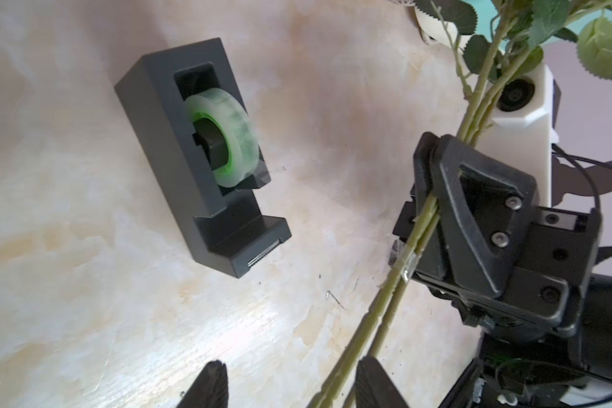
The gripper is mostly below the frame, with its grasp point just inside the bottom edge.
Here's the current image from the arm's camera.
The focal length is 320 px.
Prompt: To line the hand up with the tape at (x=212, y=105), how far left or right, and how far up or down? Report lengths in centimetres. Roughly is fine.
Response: 4 cm left, then 6 cm up

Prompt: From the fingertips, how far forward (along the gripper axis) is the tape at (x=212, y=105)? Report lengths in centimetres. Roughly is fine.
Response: approximately 9 cm

